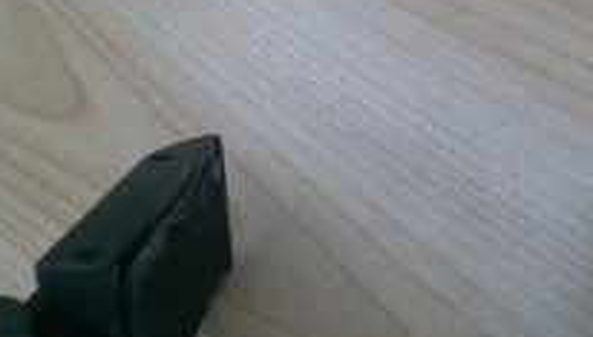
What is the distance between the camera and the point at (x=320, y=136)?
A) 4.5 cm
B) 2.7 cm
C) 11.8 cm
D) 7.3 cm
C)

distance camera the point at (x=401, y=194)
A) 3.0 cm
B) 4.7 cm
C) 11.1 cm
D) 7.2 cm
C)

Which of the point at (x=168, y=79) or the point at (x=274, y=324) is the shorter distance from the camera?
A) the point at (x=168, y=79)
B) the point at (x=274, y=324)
B)

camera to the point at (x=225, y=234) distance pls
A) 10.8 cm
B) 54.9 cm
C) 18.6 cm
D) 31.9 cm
A)

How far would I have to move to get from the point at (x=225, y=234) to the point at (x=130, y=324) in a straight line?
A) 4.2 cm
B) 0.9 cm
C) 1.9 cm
A)

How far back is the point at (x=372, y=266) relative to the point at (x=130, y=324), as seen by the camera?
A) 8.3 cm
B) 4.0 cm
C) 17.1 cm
B)

